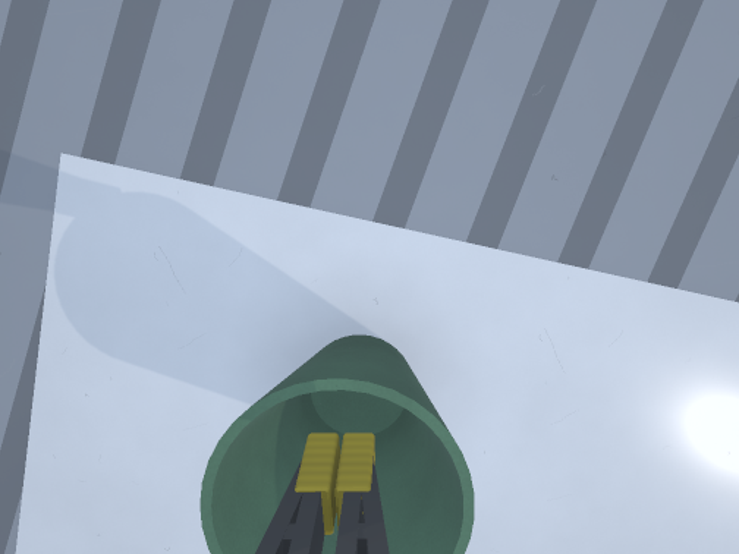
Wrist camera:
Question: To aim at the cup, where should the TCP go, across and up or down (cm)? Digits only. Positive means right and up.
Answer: 1.5, -6.1

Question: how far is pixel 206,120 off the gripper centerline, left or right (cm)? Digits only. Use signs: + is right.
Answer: -7.0

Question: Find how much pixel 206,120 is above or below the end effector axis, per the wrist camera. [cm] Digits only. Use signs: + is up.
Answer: 6.2

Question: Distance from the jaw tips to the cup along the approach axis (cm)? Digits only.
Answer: 6.5

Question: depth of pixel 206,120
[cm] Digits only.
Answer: 22.3

